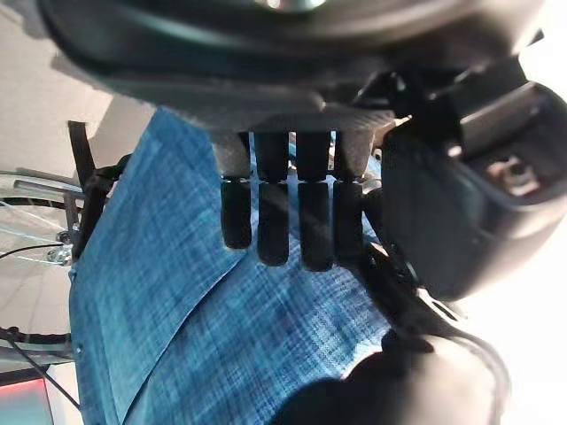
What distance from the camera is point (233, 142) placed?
0.119 m

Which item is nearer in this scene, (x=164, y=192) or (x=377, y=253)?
(x=377, y=253)

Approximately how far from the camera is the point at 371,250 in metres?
0.123

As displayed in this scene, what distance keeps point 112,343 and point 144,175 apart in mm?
246

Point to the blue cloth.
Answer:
(177, 293)

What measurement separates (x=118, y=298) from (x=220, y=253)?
195 millimetres

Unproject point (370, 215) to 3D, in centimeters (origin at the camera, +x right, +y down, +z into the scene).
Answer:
(3.4, -0.4, 12.5)

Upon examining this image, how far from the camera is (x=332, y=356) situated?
8.33 inches

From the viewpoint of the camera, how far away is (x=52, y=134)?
0.648 metres

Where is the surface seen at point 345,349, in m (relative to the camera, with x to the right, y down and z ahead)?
(0.038, 0.098, 0.209)

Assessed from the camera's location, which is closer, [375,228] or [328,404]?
[328,404]

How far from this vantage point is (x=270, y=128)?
8.9 cm

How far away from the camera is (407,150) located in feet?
0.210

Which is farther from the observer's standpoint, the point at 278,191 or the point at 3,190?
the point at 3,190

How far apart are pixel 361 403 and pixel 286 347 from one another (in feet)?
0.546

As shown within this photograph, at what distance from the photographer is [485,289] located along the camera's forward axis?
66 millimetres

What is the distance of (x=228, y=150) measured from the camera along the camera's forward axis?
12.2 cm

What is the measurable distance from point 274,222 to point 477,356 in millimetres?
95
